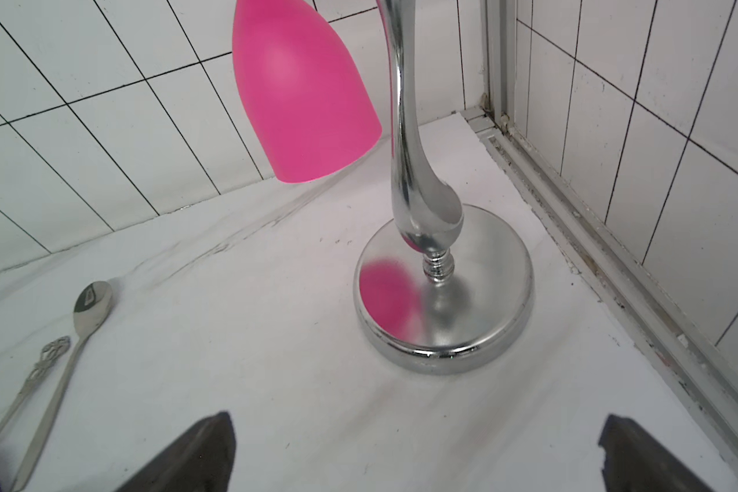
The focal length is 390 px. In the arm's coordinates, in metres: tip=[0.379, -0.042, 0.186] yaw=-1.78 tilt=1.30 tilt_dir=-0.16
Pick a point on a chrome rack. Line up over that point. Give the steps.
Chrome rack: at (440, 303)
Where the gripper would land: below the image
Gap right in the image: about -0.008 m
Gap up in the image: about 0.142 m
Image right, in the arm's axes = (cos(yaw), sin(yaw)) = (cos(-1.78), sin(-1.78)) = (-0.208, -0.978)
Image up, in the arm's axes = (-sin(yaw), cos(yaw)) = (0.978, -0.208)
Move = gap right * image right + gap up * image up = -0.008 * (-0.208, -0.978) + 0.142 * (0.978, -0.208) = (0.141, -0.022) m
New position = tip + move = (0.379, -0.042) + (0.141, -0.022) = (0.520, -0.064) m
Length of the move = sqrt(0.141^2 + (-0.022)^2) = 0.143 m
Already lined up (within 0.02 m)? 0.143 >= 0.02, so no
